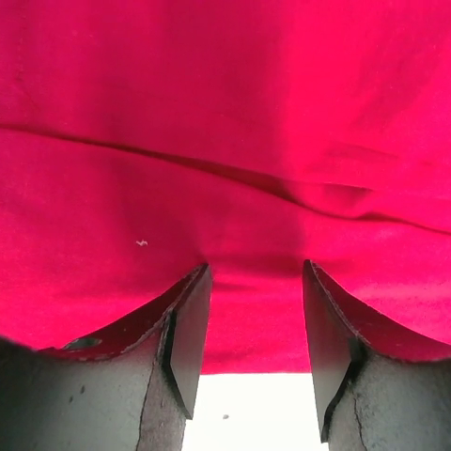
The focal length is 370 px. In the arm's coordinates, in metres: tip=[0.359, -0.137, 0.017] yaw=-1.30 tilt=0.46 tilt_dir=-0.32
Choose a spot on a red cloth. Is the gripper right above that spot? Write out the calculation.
Red cloth: pixel (249, 136)
Where the gripper would land: (249, 262)
Gap right in the picture ≈ 0.000 m
Gap up in the picture ≈ 0.055 m
Picture right, in the arm's axes = (cos(yaw), sin(yaw)) = (cos(-1.30), sin(-1.30)) = (0.267, -0.964)
Picture up, in the arm's axes = (-sin(yaw), cos(yaw)) = (0.964, 0.267)
Move = gap right * picture right + gap up * picture up = 0.000 * (0.267, -0.964) + 0.055 * (0.964, 0.267) = (0.053, 0.015) m
Target = tip + move = (0.359, -0.137) + (0.053, 0.015) = (0.412, -0.122) m
Distance to move = sqrt(0.053^2 + 0.015^2) = 0.055 m
Lined up (within 0.02 m)? 0.055 >= 0.02, so no
